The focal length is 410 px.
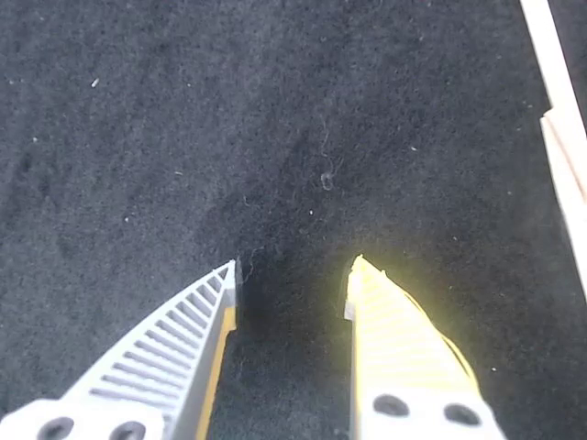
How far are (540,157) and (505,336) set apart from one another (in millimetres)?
60

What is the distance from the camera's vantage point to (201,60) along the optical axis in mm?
157

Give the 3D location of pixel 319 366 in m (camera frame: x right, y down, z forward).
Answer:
(0.009, 0.049, 0.140)

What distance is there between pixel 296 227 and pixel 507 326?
7.6cm

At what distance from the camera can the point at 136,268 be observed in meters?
0.150

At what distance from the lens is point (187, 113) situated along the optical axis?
0.155 m

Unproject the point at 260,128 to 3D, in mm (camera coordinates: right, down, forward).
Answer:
(-12, -33, 150)

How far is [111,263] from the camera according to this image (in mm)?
151

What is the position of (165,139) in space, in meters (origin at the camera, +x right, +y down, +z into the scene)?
(-0.048, -0.030, 0.155)

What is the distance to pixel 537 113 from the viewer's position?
140 mm

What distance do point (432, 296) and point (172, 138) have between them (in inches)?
4.24

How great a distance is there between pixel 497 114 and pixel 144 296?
0.452 ft

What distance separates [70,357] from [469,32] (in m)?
0.181

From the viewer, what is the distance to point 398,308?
104 mm

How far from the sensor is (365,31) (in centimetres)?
15.0

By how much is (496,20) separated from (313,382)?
140 mm

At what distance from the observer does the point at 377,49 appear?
148mm

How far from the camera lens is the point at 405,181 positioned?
142 millimetres
